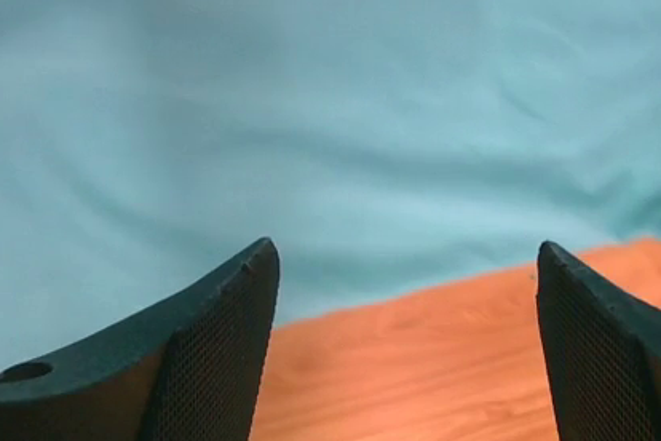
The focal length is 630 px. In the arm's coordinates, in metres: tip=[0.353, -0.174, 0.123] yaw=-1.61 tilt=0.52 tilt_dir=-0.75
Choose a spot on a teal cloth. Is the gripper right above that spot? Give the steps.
Teal cloth: pixel (411, 29)
Where the gripper would land: (308, 98)
Offset right in the image ≈ 0.042 m
Offset up in the image ≈ 0.024 m
Image right, in the arm's axes = (cos(yaw), sin(yaw)) = (cos(-1.61), sin(-1.61)) = (-0.039, -0.999)
Image up, in the arm's axes = (-sin(yaw), cos(yaw)) = (0.999, -0.039)
Move = offset right × image right + offset up × image up = 0.042 × (-0.039, -0.999) + 0.024 × (0.999, -0.039) = (0.022, -0.043) m
Goal = tip + move = (0.353, -0.174) + (0.022, -0.043) = (0.375, -0.217) m
Distance to move = √(0.022² + (-0.043)²) = 0.048 m
Lined up (within 0.02 m)? 0.048 ≥ 0.02, so no
